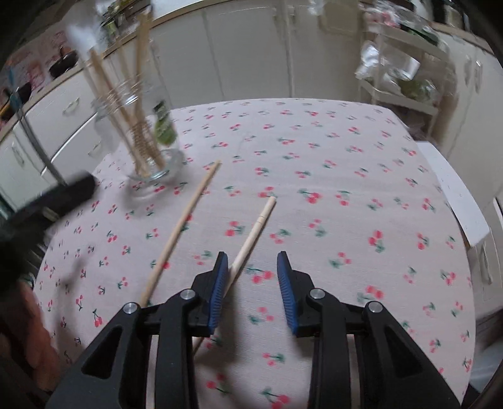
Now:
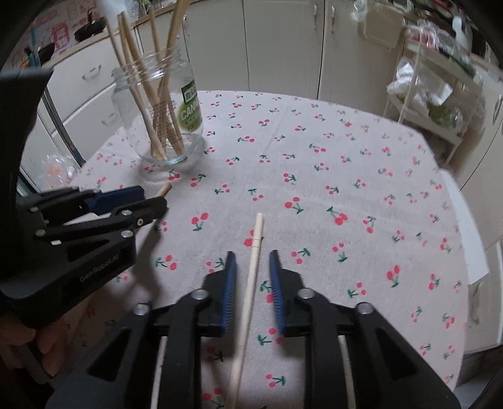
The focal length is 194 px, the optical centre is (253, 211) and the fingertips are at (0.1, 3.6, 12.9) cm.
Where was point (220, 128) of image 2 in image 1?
[195, 140]
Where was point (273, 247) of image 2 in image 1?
[253, 234]
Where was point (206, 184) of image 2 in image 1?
[188, 190]
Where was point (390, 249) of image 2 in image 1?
[370, 217]
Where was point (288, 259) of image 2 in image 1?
[269, 241]
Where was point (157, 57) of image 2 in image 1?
[129, 84]
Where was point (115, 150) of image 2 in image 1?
[104, 175]
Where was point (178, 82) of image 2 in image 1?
[150, 103]
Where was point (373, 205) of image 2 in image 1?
[346, 181]
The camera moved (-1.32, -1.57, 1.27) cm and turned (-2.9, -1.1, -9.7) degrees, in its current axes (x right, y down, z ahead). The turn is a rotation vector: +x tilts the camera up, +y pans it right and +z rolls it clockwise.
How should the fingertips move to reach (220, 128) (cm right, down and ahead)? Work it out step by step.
Match in image 1: (195, 140)
Lens distortion: small
With the camera's turn undone = (195, 140) rotated by (2.9, 1.1, 9.7) degrees = (212, 120)
Parallax in x = 212 - 220 = -8 px, too small to triangulate
Depth: about 22.4 cm
Right of the camera: about -4.1 cm
Down from the camera: about -10.2 cm
From the fingertips = (right, down, depth) - fingertips = (-4.1, -10.2, 22.4) - (0.1, 3.6, 12.9) = (-4.2, -13.8, 9.5) cm
Between the fingers? no
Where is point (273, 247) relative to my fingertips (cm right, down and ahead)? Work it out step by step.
Match in image 1: (253, 234)
Lens distortion: small
With the camera's turn undone = (253, 234) rotated by (2.9, 1.1, 9.7) degrees = (254, 224)
Parallax in y = 224 - 247 = -23 px
Pixels from centre = 224 - 211 = 13 px
Depth = (focal length * move down - pixels from centre * move ahead) / parallax = (194 * (-1.57) - 13 * 1.27) / (-23) = (-304.58 - 16.51) / (-23) = -321.09 / (-23) = 14.0 cm
Right of the camera = (x - centre x) * depth / focal length = (273 - 253) * 14.0 / 194 = 1.4 cm
Down from the camera = (y - centre y) * depth / focal length = (247 - 211) * 14.0 / 194 = 2.6 cm
From the fingertips = (right, down, depth) - fingertips = (1.4, 2.6, 14.0) - (0.1, 3.6, 12.9) = (1.3, -1.0, 1.1) cm
Between the fingers? maybe
